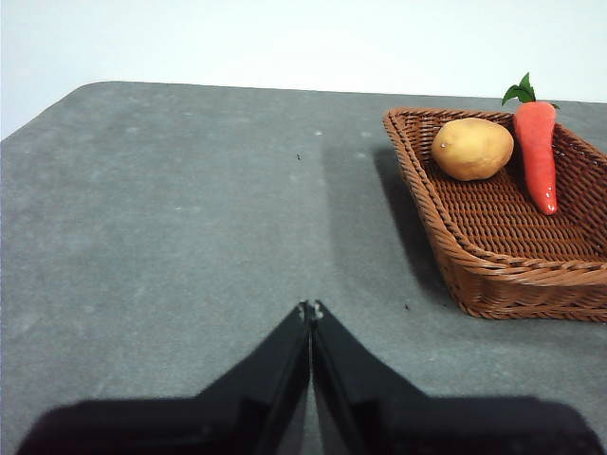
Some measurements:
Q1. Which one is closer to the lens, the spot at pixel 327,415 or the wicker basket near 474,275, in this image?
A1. It looks like the spot at pixel 327,415 is nearer.

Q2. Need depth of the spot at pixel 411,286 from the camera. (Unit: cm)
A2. It's roughly 32 cm from the lens.

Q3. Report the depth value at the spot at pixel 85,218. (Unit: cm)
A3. 37 cm.

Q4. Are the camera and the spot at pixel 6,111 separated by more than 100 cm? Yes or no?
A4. no

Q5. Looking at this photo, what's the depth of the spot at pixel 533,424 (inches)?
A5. Approximately 2 in.

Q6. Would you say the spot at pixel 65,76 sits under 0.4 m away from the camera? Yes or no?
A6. no

